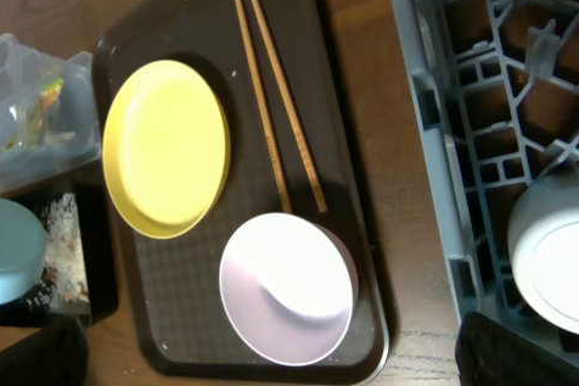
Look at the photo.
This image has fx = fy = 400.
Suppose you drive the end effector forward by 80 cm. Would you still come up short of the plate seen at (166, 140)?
No.

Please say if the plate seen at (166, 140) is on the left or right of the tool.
Relative to my fingers, the plate seen at (166, 140) is on my left.

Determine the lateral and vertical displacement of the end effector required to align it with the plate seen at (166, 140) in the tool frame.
The in-plane displacement from the gripper axis to the plate seen at (166, 140) amounts to 11.0 cm to the left and 4.5 cm down.

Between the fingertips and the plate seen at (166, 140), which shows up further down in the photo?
The fingertips are further down in the photo.

